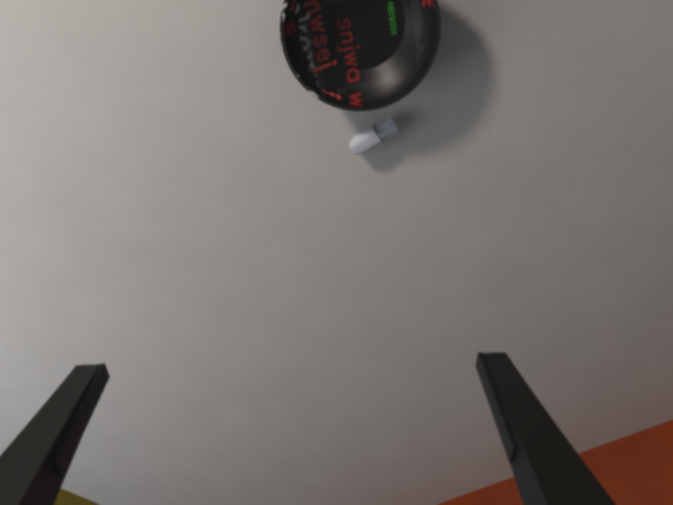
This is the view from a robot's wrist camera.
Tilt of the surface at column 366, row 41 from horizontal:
0°
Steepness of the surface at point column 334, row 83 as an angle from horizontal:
45°
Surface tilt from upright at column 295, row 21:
41°
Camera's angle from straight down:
39°
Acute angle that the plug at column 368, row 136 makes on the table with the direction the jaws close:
35°
